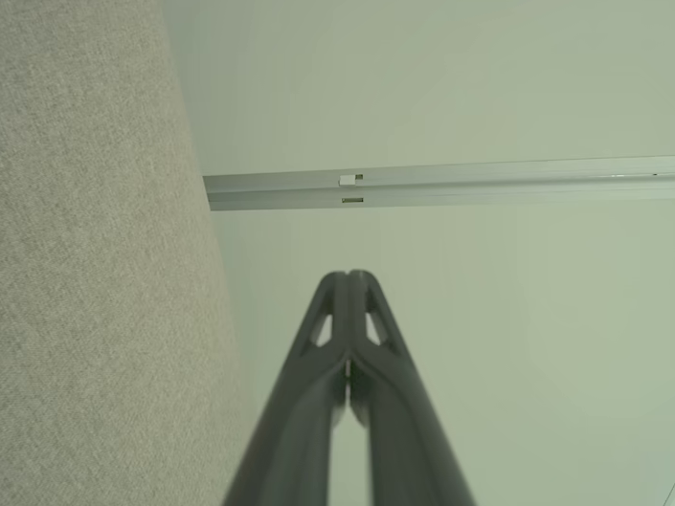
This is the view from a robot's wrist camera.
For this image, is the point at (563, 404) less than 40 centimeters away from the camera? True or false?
False.

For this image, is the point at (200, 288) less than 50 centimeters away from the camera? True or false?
True.

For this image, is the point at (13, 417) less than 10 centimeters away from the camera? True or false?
False.

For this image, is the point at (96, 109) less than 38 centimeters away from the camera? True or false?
True.

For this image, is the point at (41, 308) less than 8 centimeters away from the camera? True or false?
False.

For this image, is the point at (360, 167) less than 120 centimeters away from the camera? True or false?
True.

